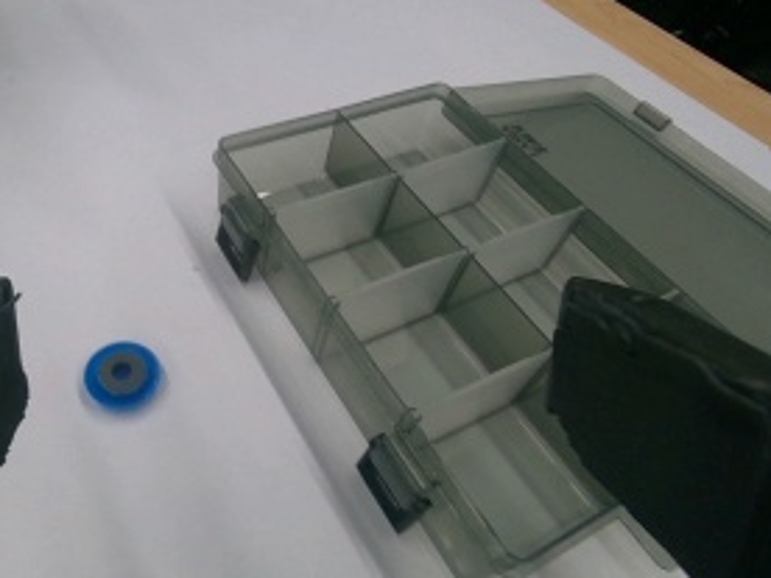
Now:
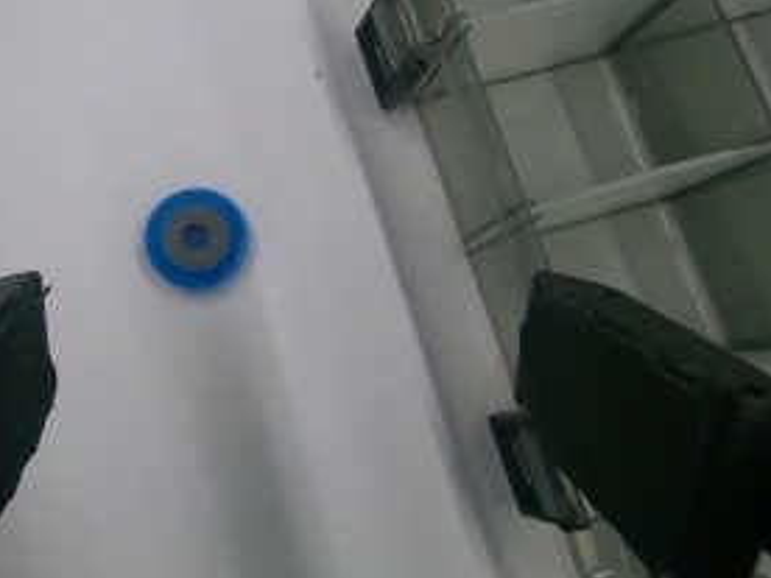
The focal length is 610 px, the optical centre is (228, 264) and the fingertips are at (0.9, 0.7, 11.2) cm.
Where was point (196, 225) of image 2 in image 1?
[121, 363]
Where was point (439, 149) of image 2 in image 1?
[286, 304]
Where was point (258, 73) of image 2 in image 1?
[154, 270]
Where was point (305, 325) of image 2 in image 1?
[211, 426]
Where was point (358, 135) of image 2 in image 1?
[229, 300]
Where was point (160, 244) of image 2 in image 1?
[96, 380]
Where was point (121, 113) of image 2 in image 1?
[60, 303]
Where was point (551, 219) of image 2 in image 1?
[366, 331]
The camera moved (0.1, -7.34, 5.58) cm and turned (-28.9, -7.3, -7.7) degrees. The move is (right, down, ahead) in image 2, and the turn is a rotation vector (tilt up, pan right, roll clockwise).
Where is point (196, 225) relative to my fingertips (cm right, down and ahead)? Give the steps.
In image 1: (121, 363)
Lens distortion: small
Corrected for the turn = (121, 363) rotated by (28.9, 7.3, 7.7) degrees = (207, 36)
Parallax in y = 36 - 225 = -189 px
Pixels from centre = 36 - 264 = -228 px
Depth = (focal length * move down - pixels from centre * move ahead) / parallax = (610 * (-7.34) - (-228) * 5.58) / (-189) = (-4477.4 - (-1272.24)) / (-189) = -3205.16 / (-189) = 17.0 cm
Right of the camera = (x - centre x) * depth / focal length = (196 - 228) * 17.0 / 610 = -0.9 cm
Down from the camera = (y - centre y) * depth / focal length = (225 - 264) * 17.0 / 610 = -1.1 cm
Offset = (right, down, depth) - fingertips = (-0.9, -1.1, 17.0) - (0.9, 0.7, 11.2) = (-1.8, -1.8, 5.8) cm
Would the fingertips close on that exact spot? no
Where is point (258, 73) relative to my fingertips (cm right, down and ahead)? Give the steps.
In image 1: (154, 270)
Lens distortion: small
Corrected for the turn = (154, 270) rotated by (28.9, 7.3, 7.7) degrees = (252, -69)
Parallax in y = -69 - 73 = -142 px
Pixels from centre = -69 - 264 = -333 px
Depth = (focal length * move down - pixels from centre * move ahead) / parallax = (610 * (-7.34) - (-333) * 5.58) / (-142) = (-4477.4 - (-1858.14)) / (-142) = -2619.26 / (-142) = 18.4 cm
Right of the camera = (x - centre x) * depth / focal length = (258 - 228) * 18.4 / 610 = 0.9 cm
Down from the camera = (y - centre y) * depth / focal length = (73 - 264) * 18.4 / 610 = -5.8 cm
Offset = (right, down, depth) - fingertips = (0.9, -5.8, 18.4) - (0.9, 0.7, 11.2) = (0.0, -6.5, 7.2) cm
Would the fingertips close on that exact spot? no
